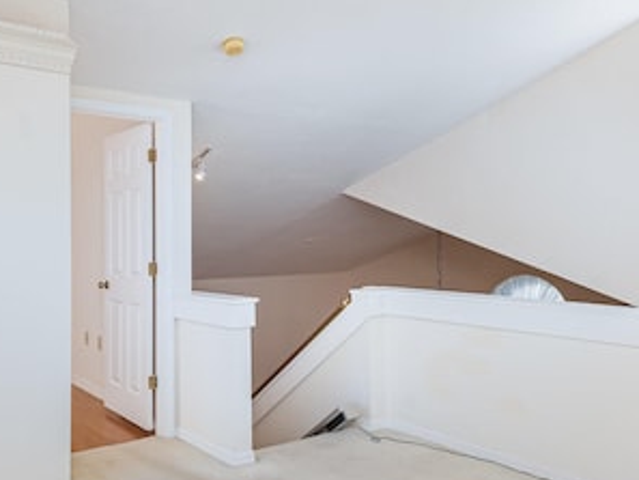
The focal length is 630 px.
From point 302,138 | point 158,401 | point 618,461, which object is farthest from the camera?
point 302,138

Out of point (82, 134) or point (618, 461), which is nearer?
point (618, 461)

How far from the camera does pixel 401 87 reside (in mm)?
4142

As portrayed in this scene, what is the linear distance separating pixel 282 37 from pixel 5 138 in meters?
1.57

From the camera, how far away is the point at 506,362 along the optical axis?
3.64 metres

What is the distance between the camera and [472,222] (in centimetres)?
474

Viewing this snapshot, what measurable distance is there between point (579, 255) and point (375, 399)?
159 centimetres

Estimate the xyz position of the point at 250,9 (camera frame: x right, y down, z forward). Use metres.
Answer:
(-0.35, -1.14, 3.10)

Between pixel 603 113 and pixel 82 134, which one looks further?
pixel 82 134

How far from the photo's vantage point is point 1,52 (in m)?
2.47

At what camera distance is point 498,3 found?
348 centimetres

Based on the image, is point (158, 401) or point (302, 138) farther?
point (302, 138)

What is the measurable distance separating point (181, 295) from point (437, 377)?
5.39ft

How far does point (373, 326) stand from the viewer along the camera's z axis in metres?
4.19

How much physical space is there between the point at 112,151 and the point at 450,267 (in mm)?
4692

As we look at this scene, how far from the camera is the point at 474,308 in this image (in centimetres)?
379

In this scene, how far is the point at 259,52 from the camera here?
3468mm

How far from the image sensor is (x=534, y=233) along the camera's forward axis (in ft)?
14.6

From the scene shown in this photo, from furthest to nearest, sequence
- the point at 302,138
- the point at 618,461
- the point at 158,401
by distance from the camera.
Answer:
the point at 302,138 > the point at 158,401 > the point at 618,461

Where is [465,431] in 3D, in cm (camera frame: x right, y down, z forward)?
(83, 112, 379)

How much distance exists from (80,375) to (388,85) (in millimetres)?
3326

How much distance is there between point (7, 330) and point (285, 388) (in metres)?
2.77

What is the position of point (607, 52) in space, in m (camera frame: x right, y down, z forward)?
(1.71, -1.13, 4.04)
